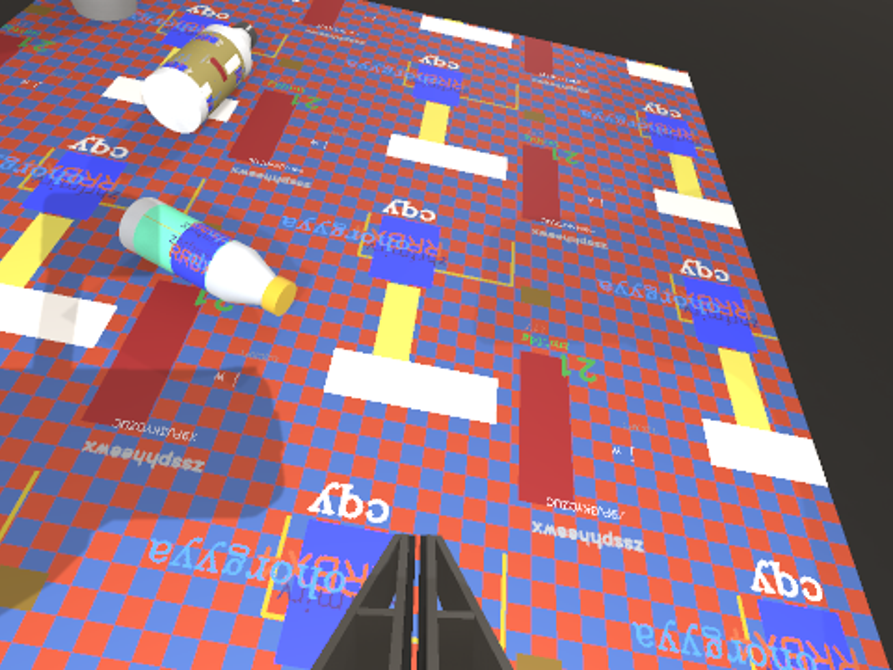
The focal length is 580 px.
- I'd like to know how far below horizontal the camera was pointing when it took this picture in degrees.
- 51 deg
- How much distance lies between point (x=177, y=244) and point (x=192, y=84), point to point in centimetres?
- 21.5 cm
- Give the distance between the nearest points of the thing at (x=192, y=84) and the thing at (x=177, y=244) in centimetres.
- 13.9 cm
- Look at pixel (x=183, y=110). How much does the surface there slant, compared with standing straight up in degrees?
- 0 deg
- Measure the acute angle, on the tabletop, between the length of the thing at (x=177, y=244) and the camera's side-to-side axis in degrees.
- 26 deg
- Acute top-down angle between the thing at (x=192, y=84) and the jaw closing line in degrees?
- 77 deg
